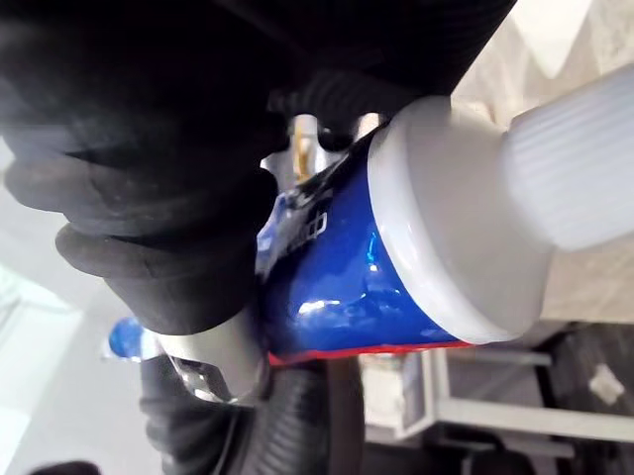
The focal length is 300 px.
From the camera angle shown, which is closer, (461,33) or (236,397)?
(461,33)

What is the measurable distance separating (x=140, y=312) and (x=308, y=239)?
50 millimetres

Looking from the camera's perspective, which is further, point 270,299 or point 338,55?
point 270,299

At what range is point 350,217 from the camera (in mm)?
70

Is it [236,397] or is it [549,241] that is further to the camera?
[236,397]

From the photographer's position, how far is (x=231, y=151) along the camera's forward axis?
6.1cm

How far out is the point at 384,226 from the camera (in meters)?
0.063

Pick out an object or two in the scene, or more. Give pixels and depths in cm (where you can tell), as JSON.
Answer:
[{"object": "tube", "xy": [337, 288]}, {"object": "white cap", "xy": [583, 167], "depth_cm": 5.1}]

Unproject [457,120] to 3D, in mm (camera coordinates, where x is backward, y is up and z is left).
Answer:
(-62, 27, -30)

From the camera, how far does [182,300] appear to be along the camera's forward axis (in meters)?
0.077

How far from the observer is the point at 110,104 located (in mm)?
47

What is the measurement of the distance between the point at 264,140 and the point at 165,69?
0.88 inches

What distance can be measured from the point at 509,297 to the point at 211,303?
0.231 ft

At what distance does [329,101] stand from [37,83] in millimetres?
56

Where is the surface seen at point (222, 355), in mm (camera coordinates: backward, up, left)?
(-91, -33, 27)

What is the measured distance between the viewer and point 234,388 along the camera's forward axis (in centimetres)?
9.8

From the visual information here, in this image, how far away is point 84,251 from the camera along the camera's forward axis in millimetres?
64

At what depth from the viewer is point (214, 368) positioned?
0.300 feet
